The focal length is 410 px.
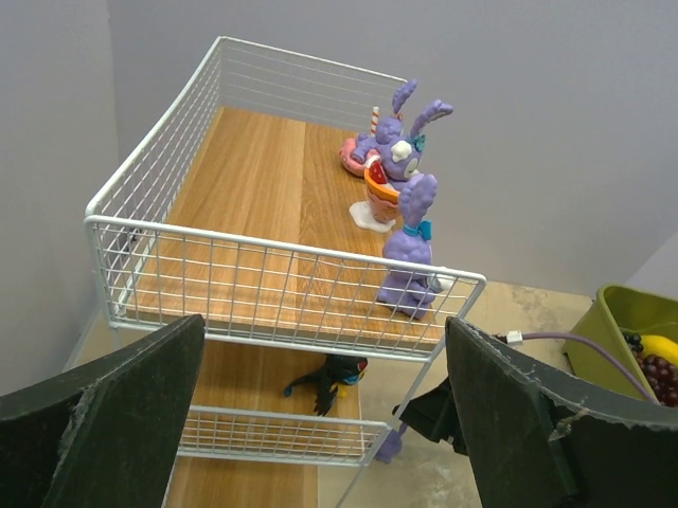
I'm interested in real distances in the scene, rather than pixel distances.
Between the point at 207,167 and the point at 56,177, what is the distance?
0.327 m

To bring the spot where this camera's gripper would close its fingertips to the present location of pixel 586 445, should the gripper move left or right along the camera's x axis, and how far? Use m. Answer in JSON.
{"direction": "right", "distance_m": 0.046}

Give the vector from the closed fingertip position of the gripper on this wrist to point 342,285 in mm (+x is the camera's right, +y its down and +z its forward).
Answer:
(6, -6, 130)

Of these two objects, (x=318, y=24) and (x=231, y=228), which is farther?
(x=318, y=24)

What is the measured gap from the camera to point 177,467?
0.534 m

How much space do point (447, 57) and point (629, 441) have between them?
0.712 meters

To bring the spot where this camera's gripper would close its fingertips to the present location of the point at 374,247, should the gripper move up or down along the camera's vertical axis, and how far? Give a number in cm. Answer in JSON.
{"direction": "up", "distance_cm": 3.2}

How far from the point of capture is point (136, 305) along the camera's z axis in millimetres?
228

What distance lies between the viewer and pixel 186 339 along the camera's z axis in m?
0.131

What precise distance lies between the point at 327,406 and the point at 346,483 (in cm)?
28.6

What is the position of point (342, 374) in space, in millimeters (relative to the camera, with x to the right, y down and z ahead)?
(-3, 106, 374)

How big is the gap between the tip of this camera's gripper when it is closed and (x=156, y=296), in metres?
0.135

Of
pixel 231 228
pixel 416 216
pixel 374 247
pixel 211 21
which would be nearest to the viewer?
pixel 416 216

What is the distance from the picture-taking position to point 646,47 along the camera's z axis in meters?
0.665

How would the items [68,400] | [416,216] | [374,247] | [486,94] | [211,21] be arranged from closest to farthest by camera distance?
1. [68,400]
2. [416,216]
3. [374,247]
4. [211,21]
5. [486,94]

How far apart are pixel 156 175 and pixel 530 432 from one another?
267 millimetres

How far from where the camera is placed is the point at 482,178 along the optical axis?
82.2cm

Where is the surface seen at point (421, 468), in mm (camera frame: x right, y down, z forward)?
(115, 324, 629)

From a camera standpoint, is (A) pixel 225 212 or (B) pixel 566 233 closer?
(A) pixel 225 212

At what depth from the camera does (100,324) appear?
26.56 inches

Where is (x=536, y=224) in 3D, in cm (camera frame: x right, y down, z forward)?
(42.2, -7.2, 90.9)

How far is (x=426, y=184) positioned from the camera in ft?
0.788

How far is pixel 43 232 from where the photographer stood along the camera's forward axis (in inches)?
20.80

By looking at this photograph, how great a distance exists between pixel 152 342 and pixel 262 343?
141 millimetres

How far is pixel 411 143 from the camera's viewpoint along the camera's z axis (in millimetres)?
295

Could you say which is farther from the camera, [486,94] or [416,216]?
[486,94]

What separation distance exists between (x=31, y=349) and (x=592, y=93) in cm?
95.5
